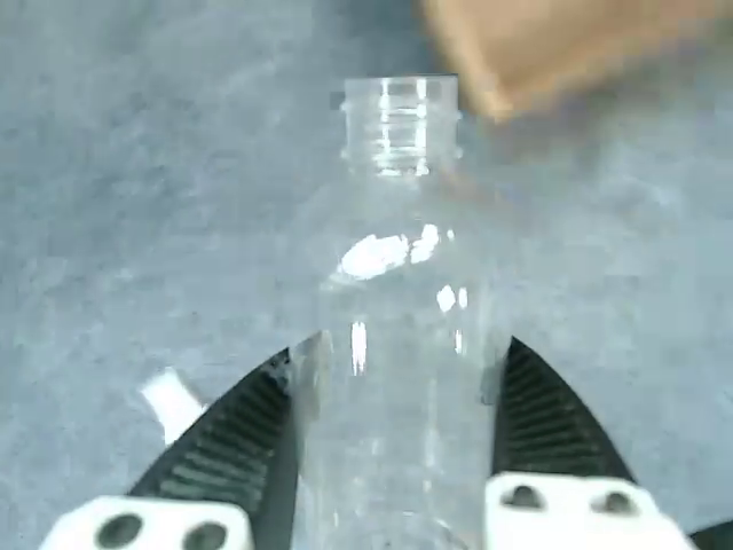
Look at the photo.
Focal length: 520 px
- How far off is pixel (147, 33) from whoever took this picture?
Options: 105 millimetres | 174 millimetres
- 174 millimetres
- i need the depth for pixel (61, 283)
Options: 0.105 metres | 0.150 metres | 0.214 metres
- 0.214 metres
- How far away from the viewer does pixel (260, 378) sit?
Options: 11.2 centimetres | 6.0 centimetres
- 11.2 centimetres
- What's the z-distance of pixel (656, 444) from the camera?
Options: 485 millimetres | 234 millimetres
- 234 millimetres
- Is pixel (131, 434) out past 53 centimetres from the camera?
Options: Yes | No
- No
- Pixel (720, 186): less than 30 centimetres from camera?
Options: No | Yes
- Yes
